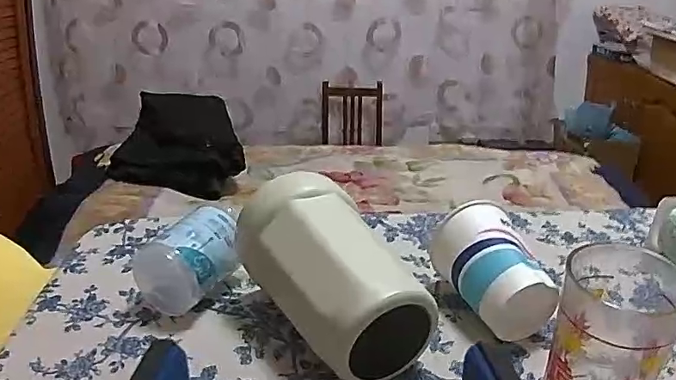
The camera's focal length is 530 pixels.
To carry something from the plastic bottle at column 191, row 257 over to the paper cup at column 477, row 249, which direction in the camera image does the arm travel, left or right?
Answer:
right
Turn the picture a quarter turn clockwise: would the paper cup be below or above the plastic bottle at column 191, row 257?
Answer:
below
